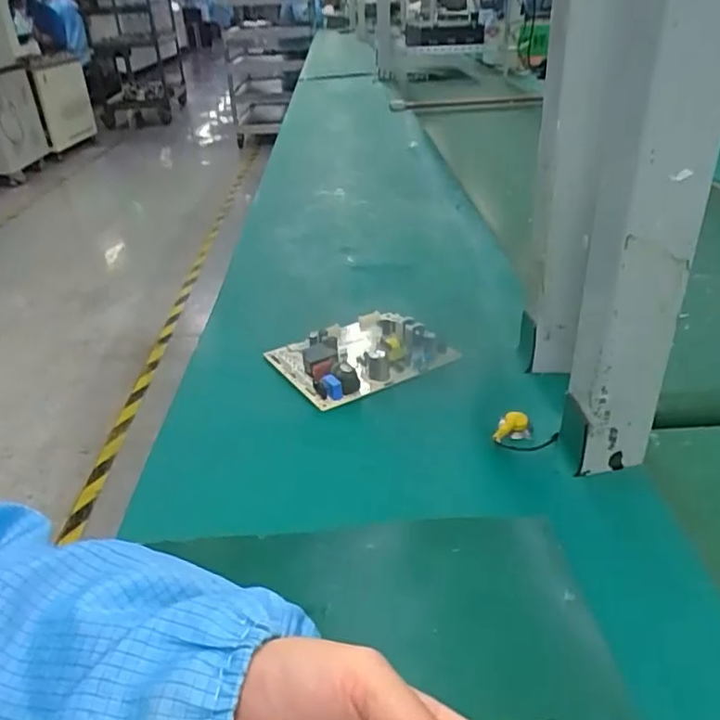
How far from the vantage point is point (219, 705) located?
21.9 centimetres

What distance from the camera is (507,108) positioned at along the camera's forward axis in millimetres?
1567

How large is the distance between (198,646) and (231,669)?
0.019 metres

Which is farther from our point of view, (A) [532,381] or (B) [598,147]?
(B) [598,147]

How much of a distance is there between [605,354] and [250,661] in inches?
9.85

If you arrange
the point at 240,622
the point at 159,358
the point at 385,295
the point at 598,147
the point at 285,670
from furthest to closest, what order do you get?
the point at 159,358 → the point at 598,147 → the point at 385,295 → the point at 240,622 → the point at 285,670

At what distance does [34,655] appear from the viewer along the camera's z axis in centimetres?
25.6

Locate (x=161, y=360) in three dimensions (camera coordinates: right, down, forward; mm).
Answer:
(-663, 2, 2085)

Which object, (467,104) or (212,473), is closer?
(212,473)

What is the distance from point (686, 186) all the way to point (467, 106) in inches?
58.18

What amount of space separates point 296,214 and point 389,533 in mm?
669

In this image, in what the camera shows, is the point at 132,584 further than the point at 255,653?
Yes

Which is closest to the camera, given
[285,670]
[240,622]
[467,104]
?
[285,670]

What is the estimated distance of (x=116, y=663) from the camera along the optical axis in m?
0.240

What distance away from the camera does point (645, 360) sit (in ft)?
1.187

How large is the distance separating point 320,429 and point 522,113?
4.479 feet

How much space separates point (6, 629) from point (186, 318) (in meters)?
2.617

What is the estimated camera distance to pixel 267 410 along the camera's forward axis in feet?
1.717

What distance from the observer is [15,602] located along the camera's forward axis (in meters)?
0.271

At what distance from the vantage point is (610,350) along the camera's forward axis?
0.358m

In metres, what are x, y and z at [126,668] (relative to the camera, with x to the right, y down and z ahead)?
(-0.089, 0.118, 0.238)

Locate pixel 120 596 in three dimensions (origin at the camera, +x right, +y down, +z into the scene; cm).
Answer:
(-10.6, 10.5, 27.6)

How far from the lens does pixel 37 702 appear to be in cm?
24.1
